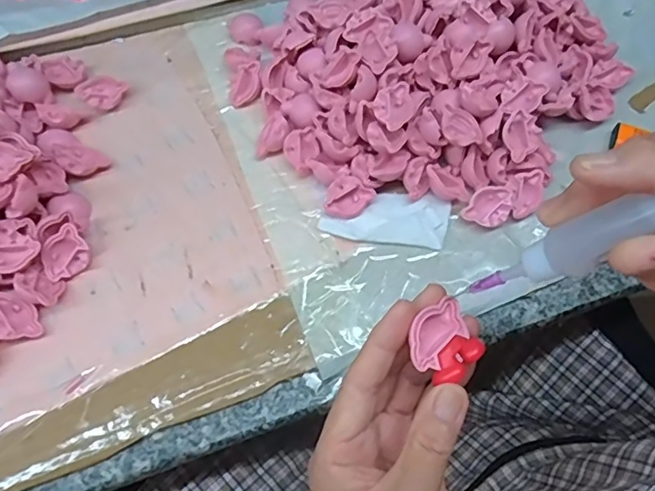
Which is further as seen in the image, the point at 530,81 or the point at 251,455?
the point at 251,455

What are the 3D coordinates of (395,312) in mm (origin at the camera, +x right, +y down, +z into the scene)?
(32, 31, 248)

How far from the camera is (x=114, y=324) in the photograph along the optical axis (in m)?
0.37

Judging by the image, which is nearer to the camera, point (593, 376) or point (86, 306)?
point (86, 306)

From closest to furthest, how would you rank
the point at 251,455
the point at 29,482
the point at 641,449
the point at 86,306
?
the point at 641,449 < the point at 29,482 < the point at 86,306 < the point at 251,455

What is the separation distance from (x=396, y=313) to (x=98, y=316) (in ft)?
0.75

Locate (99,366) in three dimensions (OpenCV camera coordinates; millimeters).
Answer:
(-148, 79, 363)

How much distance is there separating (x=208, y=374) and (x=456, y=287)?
0.591 ft

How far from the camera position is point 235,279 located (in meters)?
0.38

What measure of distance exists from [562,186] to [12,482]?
42.3 centimetres

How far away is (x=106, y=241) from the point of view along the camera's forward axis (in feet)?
1.31

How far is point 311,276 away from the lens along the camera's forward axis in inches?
15.03

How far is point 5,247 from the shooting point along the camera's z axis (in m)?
0.37

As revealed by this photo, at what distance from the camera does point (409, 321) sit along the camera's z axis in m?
0.25

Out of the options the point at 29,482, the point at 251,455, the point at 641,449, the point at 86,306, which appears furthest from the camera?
the point at 251,455

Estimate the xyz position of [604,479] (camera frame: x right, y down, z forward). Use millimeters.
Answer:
(167, 141, 313)

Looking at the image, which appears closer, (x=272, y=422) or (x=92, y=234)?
(x=272, y=422)

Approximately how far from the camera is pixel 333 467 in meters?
0.24

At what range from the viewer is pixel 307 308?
1.226 feet

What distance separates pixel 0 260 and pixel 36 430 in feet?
0.37

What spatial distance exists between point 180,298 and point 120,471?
0.11 m

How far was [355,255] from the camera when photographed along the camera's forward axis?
1.276ft

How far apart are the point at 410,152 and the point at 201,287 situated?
0.18 m
